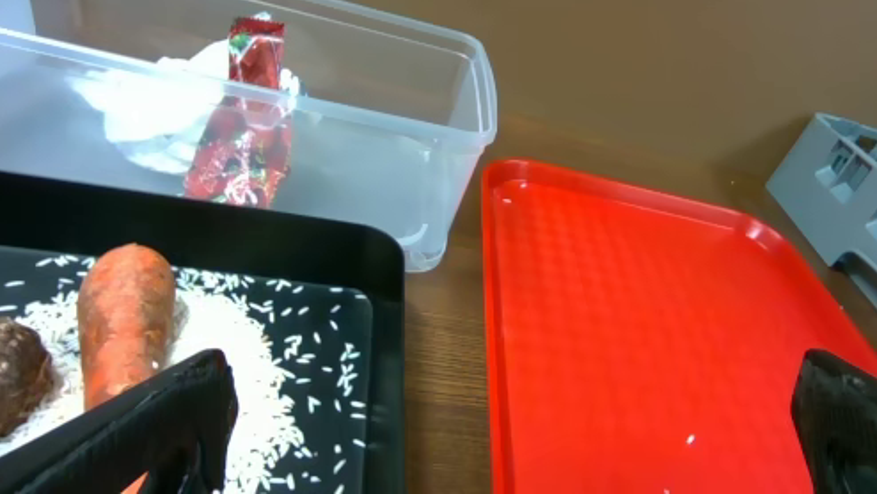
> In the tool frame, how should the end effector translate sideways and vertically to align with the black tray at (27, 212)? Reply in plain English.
To center the black tray at (27, 212) on the tool axis, the gripper moves 245 mm left and 69 mm down.
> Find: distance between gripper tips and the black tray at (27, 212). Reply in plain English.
The distance from the fingertips to the black tray at (27, 212) is 309 mm.
